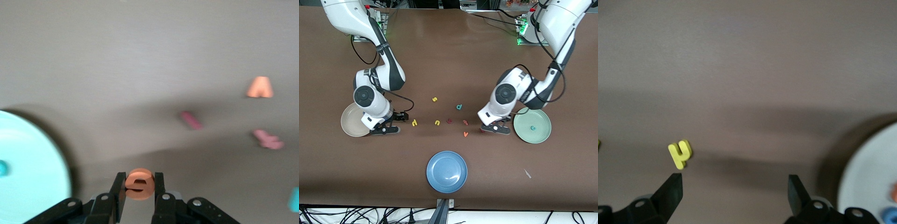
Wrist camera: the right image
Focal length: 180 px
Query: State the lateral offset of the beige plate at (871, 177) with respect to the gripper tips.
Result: 159 mm to the right.
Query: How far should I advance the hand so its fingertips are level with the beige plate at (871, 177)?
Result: Approximately 47 mm.
